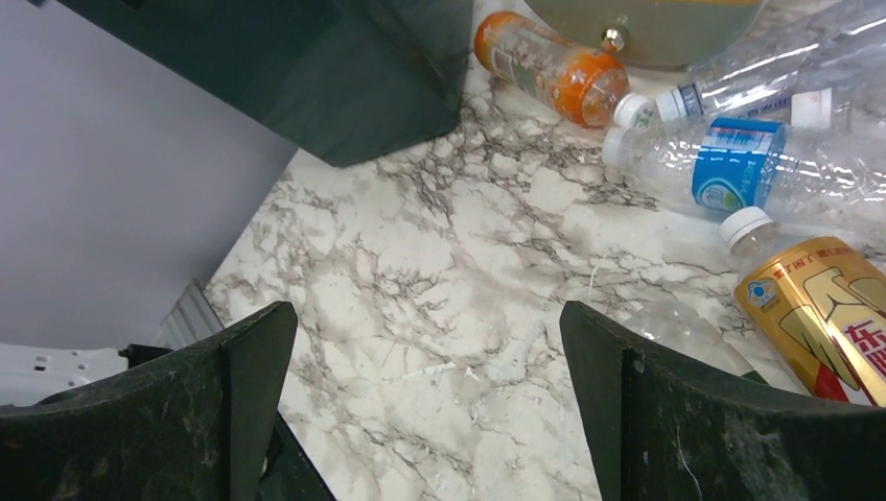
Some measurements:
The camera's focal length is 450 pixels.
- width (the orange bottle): 0.057m.
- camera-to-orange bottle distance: 0.392m.
